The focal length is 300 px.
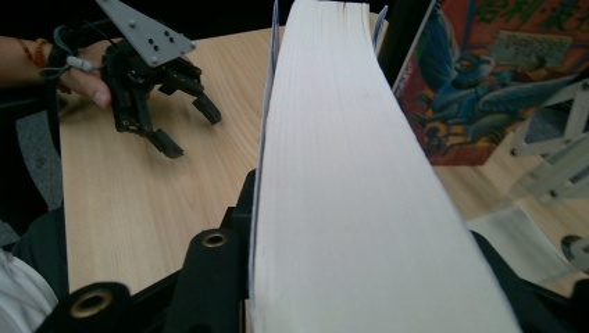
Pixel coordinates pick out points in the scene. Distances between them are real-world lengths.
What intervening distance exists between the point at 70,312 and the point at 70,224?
0.325 metres

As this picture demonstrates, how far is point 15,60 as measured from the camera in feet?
1.150

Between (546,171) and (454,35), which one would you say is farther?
(546,171)

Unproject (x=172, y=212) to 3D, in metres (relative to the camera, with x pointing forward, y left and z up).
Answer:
(0.331, 0.133, -0.051)

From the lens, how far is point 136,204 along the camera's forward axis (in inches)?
13.07

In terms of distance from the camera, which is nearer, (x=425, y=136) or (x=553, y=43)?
(x=553, y=43)

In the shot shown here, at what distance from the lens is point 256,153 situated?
0.390 metres

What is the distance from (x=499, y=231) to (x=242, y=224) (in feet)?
1.249

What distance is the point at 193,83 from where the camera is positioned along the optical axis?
37.5cm

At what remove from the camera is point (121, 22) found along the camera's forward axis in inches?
10.97

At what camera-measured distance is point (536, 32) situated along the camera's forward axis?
253 millimetres

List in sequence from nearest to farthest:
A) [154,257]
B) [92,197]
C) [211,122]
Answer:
[154,257]
[92,197]
[211,122]

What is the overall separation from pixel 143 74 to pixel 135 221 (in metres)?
0.158

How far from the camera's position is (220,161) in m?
0.377

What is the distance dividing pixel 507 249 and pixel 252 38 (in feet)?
1.622

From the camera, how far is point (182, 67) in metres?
0.365

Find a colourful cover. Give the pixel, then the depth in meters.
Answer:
(485, 77), 0.290 meters

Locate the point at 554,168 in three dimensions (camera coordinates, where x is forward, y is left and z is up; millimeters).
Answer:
(327, -285, -2)
